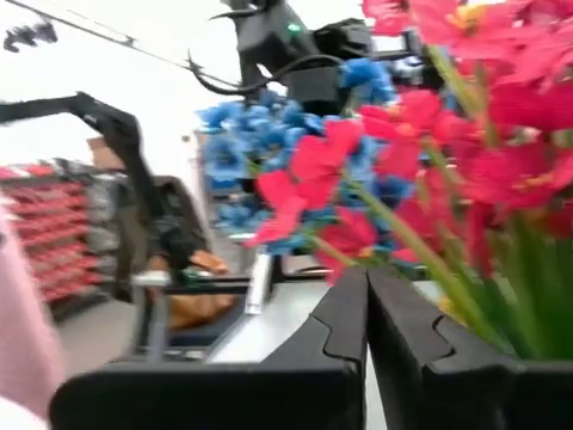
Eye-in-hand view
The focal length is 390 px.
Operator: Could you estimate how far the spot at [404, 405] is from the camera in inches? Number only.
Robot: 2.7
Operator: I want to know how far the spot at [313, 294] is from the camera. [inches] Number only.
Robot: 31.1
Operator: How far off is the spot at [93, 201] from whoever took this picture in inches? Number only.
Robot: 173.2
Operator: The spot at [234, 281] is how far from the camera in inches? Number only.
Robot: 37.0
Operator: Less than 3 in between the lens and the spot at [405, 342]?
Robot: Yep.
